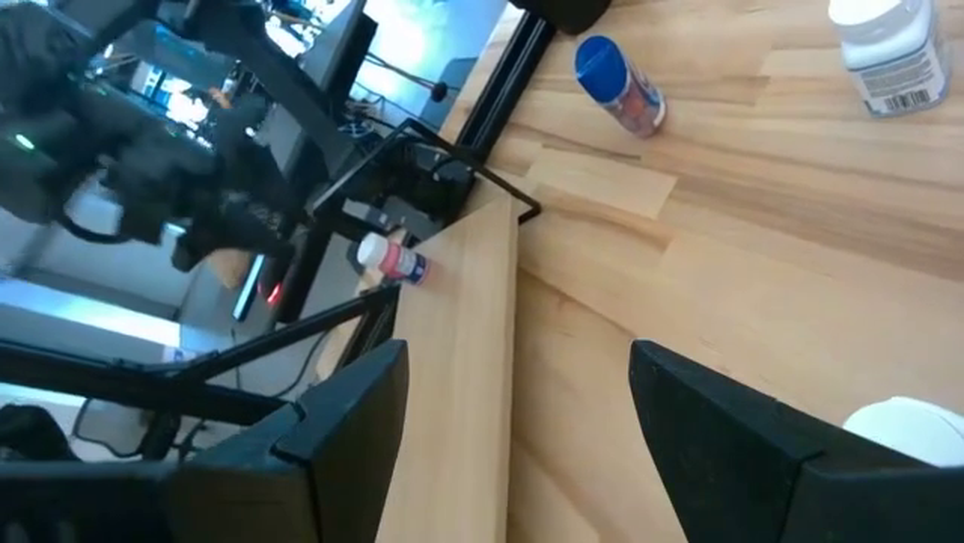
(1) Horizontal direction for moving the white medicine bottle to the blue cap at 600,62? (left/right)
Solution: left
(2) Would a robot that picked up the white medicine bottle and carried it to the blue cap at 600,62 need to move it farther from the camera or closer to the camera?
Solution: farther
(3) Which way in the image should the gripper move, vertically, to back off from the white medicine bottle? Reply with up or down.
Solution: down
